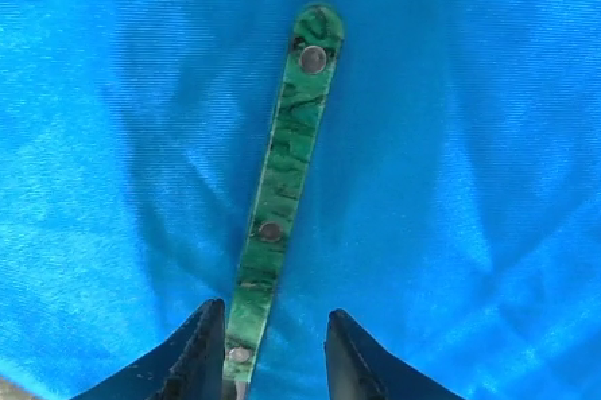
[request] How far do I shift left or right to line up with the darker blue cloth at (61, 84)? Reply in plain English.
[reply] For the darker blue cloth at (61, 84): 5.0 cm to the left.
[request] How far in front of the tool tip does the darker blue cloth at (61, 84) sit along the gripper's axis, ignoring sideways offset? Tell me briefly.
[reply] Approx. 3.0 cm.
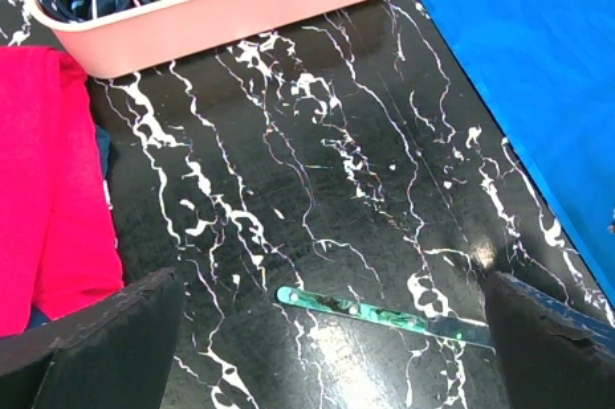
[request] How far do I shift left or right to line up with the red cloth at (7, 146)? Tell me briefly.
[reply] For the red cloth at (7, 146): 22.5 cm to the left.
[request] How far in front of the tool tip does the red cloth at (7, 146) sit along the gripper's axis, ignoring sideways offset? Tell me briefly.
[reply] Approx. 17.5 cm.
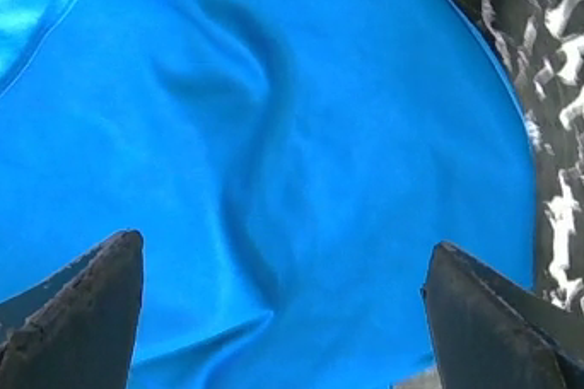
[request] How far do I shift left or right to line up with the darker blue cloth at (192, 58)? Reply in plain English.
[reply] For the darker blue cloth at (192, 58): 3.3 cm to the left.
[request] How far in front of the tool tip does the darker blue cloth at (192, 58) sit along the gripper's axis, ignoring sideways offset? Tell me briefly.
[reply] Approx. 11.9 cm.
